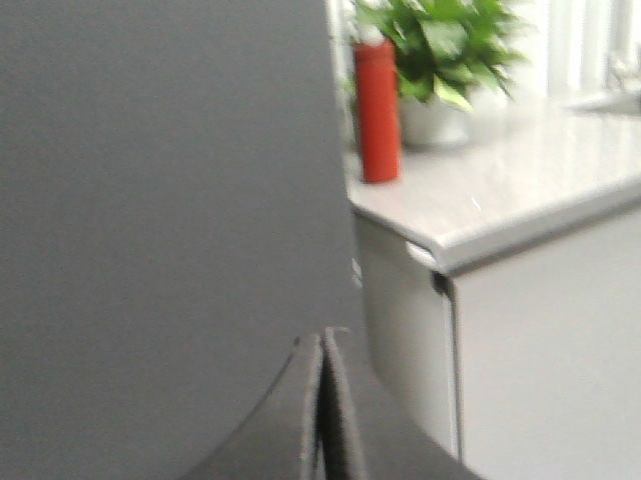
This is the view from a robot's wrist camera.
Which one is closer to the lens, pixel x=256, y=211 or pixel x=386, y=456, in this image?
Pixel x=386, y=456
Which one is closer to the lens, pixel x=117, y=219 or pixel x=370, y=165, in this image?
Pixel x=117, y=219
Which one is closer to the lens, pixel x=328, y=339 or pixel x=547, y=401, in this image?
Pixel x=328, y=339
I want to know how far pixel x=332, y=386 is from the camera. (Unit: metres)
~0.091 m
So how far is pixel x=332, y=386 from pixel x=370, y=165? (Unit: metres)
~0.824 m
